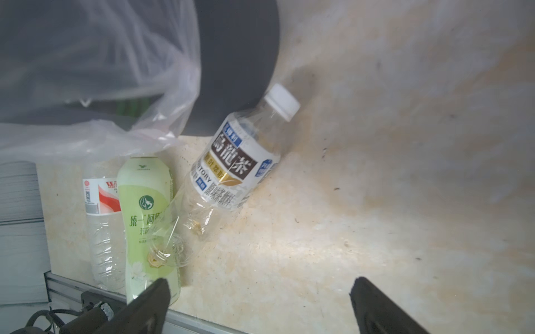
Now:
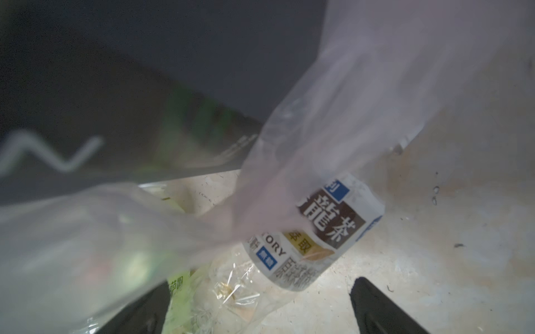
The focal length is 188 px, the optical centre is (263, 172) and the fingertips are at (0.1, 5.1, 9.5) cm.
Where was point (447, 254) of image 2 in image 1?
[330, 195]
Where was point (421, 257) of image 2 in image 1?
[315, 197]
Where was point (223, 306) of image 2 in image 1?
[190, 232]
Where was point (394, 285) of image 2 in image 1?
[299, 217]
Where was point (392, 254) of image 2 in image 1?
[298, 196]
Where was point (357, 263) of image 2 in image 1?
[278, 203]
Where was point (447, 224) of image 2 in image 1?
[330, 174]
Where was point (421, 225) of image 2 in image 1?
[315, 175]
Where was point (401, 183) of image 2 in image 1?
[304, 146]
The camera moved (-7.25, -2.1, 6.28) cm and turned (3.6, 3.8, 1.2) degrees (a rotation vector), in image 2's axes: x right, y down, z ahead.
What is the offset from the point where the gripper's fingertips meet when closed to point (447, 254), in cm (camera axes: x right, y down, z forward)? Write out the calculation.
Match in image 1: (330, 195)
Lens distortion: small
Without the rotation = (330, 195) rotated by (-3.6, -3.8, -1.2) degrees = (317, 205)
Shift in x = 317 − 447 = -130 px
Pixels from centre = 317 − 263 = 54 px
Depth = (focal length × move right − pixels from centre × move ahead) ÷ shift = (188 × (-7.25) − 54 × 6.28) ÷ (-130) = (-1363 − 339.12) ÷ (-130) = -1702.12 ÷ (-130) = 13.1 cm
Right of the camera ≈ 12.9 cm
Down from the camera ≈ 5.3 cm
Offset = (right, down, depth) − fingertips = (12.9, 5.3, 13.1) − (0.1, 5.1, 9.5) = (12.8, 0.2, 3.6) cm
Between the fingers? no
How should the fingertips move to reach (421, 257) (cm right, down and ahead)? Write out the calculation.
Match in image 1: (315, 197)
Lens distortion: small
Without the rotation = (315, 197) rotated by (-3.6, -3.8, -1.2) degrees = (303, 208)
Shift in x = 303 − 421 = -118 px
Pixels from centre = 303 − 263 = 40 px
Depth = (focal length × move right − pixels from centre × move ahead) ÷ shift = (188 × (-7.25) − 40 × 6.28) ÷ (-118) = (-1363 − 251.2) ÷ (-118) = -1614.2 ÷ (-118) = 13.7 cm
Right of the camera ≈ 11.6 cm
Down from the camera ≈ 5.7 cm
Offset = (right, down, depth) − fingertips = (11.6, 5.7, 13.7) − (0.1, 5.1, 9.5) = (11.5, 0.6, 4.2) cm
Between the fingers? no
